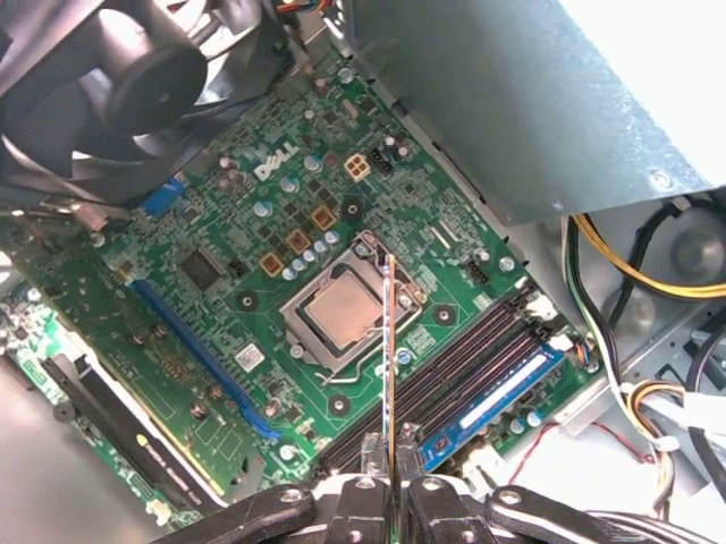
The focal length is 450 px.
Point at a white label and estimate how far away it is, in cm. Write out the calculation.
Pixel: (273, 161)
Opposite edges: (258, 176), (292, 146)
Size in the image = √((292 - 258)² + (176 - 146)²) = 45 px
True size ≈ 2.4 cm
Distance from the camera = focal length · true size / size in the image = 450 · 2.4 / 45 = 24.0 cm
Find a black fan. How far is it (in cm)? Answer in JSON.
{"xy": [144, 79], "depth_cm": 12.9}
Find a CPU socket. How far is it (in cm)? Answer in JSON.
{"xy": [334, 316], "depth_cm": 23.8}
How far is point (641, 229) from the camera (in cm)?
25.1
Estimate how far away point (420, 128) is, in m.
0.25
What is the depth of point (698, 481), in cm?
25.6
